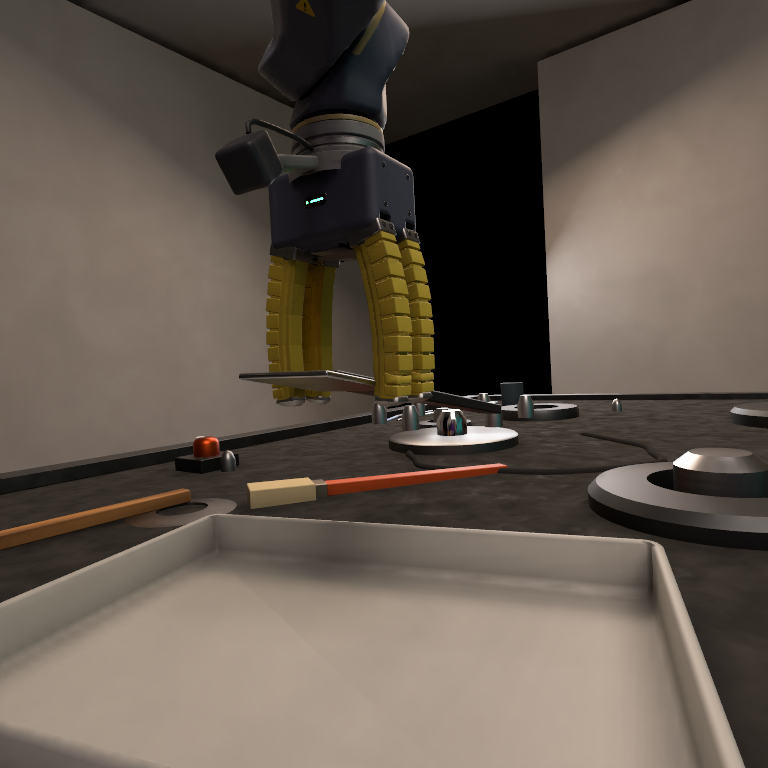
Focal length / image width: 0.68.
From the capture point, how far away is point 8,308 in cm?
225.2

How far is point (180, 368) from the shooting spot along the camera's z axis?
2.886 m

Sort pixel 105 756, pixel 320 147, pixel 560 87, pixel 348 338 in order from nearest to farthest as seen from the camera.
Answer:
1. pixel 105 756
2. pixel 320 147
3. pixel 560 87
4. pixel 348 338

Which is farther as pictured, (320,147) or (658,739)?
(320,147)

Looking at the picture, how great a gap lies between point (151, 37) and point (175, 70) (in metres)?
0.177

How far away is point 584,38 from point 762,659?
3.576m

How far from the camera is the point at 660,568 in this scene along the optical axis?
1.221 ft

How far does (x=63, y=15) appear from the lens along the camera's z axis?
2453 millimetres

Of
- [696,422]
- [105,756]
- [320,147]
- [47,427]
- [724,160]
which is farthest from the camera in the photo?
[724,160]

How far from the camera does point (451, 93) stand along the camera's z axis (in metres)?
3.580

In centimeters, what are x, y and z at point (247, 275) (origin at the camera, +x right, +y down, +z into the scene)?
(-83.6, -66.5, 326.2)

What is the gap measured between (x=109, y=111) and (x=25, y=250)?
84.3cm

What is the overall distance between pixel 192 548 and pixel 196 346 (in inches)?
102.24

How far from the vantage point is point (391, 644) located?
0.368m

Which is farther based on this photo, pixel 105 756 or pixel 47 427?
pixel 47 427

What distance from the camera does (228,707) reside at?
309mm

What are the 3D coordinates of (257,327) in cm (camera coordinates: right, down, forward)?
(-78.7, -35.2, 331.5)

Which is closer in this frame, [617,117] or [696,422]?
[696,422]

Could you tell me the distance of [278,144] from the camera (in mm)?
3490

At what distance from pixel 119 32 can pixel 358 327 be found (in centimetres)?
225.6

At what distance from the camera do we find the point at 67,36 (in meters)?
2.465

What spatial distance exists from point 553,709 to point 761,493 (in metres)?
0.447

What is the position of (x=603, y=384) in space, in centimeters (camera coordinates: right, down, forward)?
(127.2, 0.3, 308.5)
